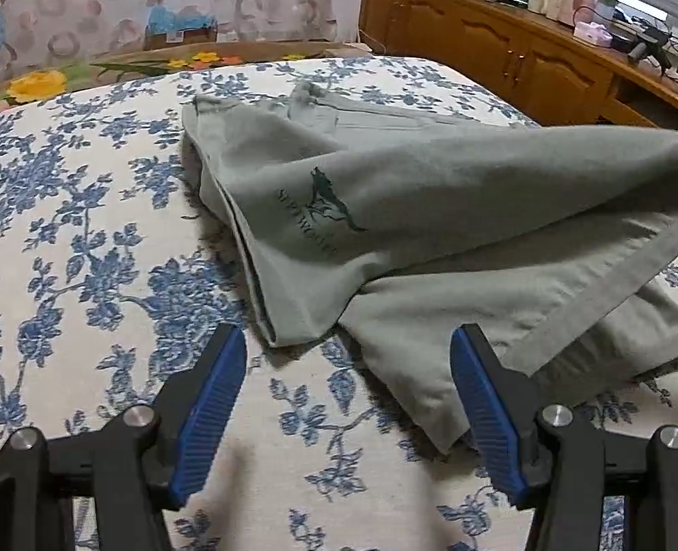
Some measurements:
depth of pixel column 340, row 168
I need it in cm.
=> 16.5 centimetres
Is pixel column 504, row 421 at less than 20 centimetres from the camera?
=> yes
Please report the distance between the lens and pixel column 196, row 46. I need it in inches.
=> 48.0 inches
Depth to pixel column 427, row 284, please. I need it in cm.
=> 17.0 centimetres
